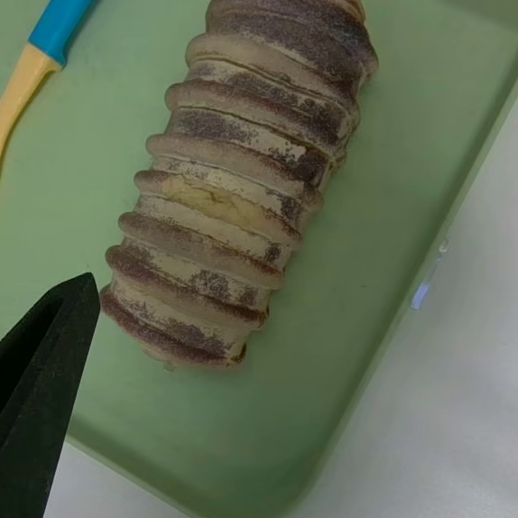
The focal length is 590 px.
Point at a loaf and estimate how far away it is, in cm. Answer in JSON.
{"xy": [237, 188], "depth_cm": 19.9}
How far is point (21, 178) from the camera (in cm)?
25.6
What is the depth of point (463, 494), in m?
0.221
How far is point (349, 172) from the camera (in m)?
0.235
